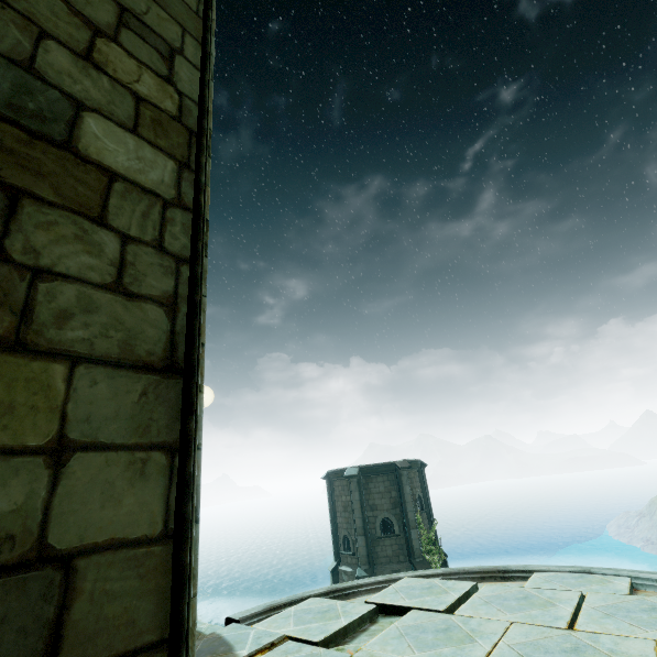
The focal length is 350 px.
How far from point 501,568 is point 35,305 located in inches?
211

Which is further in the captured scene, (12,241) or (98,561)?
(12,241)

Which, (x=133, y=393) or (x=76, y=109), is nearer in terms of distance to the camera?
(x=133, y=393)

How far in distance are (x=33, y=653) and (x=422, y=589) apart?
3630mm

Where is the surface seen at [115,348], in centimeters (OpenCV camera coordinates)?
(-133, 12, 221)

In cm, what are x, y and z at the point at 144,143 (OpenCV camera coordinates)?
(-151, -153, 292)

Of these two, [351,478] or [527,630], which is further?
[351,478]

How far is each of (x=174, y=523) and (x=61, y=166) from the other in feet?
7.86

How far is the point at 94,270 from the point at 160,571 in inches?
72.8

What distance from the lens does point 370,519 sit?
22.0m

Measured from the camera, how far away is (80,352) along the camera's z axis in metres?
2.06

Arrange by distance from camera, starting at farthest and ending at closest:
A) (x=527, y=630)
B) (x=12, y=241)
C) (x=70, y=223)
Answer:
(x=527, y=630), (x=70, y=223), (x=12, y=241)

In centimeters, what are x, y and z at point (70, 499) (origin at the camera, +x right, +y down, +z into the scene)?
(-131, 87, 181)

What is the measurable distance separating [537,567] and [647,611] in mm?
1540

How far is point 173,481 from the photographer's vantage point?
2208 mm

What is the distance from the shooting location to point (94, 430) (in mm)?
1977

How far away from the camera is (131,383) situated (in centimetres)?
221

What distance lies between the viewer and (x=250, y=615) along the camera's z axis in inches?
150

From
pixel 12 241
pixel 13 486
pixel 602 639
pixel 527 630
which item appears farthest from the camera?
pixel 527 630

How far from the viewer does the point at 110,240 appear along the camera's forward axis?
7.95ft

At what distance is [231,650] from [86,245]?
3.38 m

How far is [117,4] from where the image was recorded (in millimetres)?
3234

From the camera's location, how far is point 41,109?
2.37 meters
